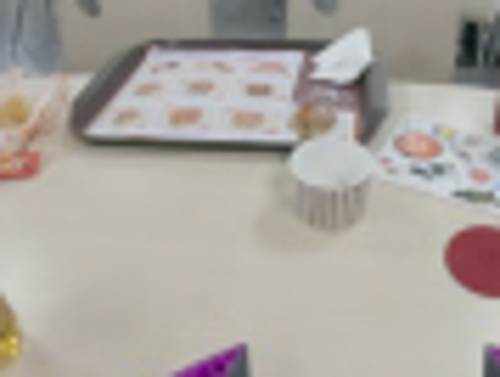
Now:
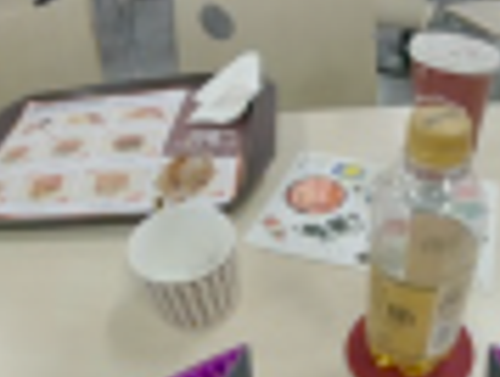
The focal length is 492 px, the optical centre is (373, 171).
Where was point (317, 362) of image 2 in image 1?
[424, 260]
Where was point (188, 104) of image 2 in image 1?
[306, 64]
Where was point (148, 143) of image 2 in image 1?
[277, 91]
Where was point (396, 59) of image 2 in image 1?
[456, 48]
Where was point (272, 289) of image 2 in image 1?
[389, 208]
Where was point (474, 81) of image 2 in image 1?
out of view
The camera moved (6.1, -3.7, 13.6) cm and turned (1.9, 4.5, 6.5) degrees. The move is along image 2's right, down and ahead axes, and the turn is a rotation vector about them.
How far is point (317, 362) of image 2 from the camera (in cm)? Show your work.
Same point in image 1: (424, 260)
Lens distortion: too large to triangulate
Depth ≈ 31.8 cm
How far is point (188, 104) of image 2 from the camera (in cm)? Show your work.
Same point in image 1: (306, 64)
Lens distortion: too large to triangulate
Depth ≈ 59.9 cm
